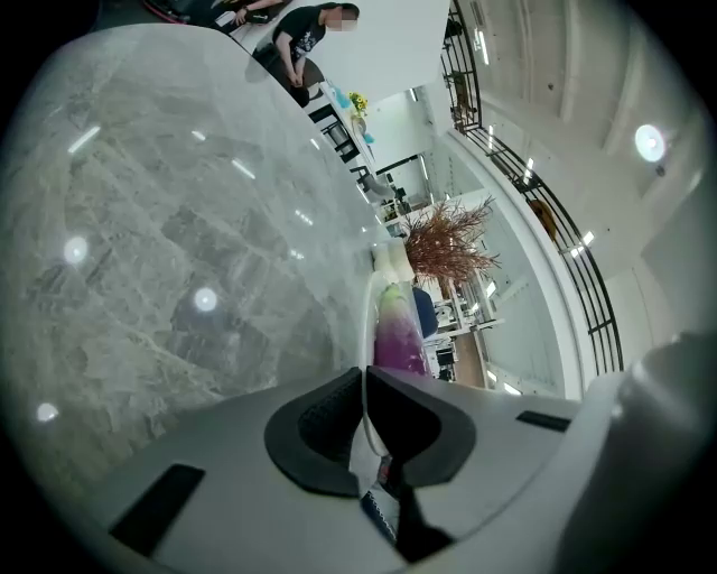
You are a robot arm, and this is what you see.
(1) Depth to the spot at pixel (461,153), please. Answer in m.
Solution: Close to 2.786 metres.
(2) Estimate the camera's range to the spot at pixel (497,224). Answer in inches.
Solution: Approximately 110.6 inches.
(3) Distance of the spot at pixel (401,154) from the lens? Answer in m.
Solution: 4.577 metres or so.
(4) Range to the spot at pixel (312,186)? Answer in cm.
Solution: Its depth is about 22.8 centimetres.
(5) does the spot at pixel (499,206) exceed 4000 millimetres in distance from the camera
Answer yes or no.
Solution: No
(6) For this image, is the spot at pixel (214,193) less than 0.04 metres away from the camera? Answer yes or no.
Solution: No
